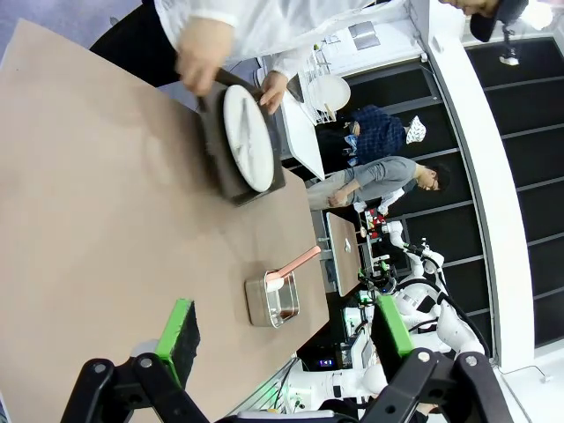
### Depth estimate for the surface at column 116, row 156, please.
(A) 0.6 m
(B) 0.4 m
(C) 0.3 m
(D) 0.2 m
(B) 0.4 m

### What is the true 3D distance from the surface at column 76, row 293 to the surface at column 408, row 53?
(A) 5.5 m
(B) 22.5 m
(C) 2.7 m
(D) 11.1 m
(A) 5.5 m

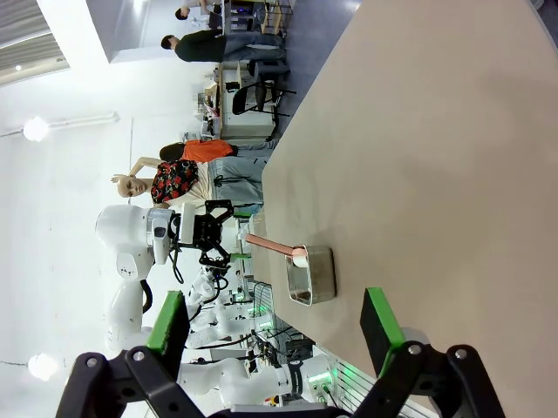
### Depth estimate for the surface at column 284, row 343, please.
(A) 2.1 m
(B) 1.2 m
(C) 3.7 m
(A) 2.1 m

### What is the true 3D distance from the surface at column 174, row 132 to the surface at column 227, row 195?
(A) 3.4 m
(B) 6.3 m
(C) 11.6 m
(A) 3.4 m

